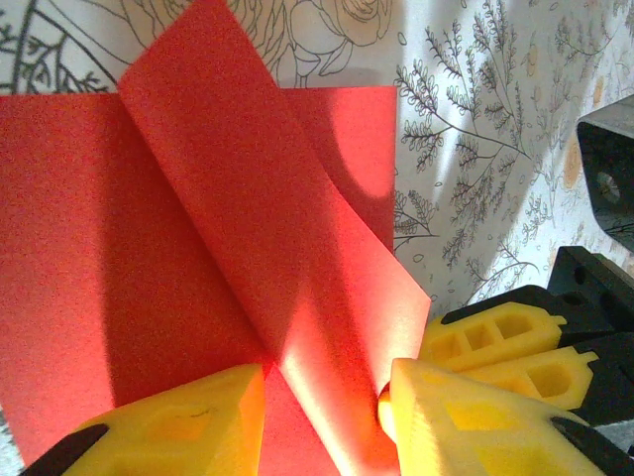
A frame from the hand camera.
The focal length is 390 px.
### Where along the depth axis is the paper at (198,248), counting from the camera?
77 millimetres

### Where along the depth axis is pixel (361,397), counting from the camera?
113 millimetres

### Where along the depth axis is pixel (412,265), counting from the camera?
137 millimetres

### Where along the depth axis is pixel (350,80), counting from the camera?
99 millimetres

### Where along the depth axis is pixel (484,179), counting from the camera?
164 millimetres

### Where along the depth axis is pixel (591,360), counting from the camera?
108 millimetres

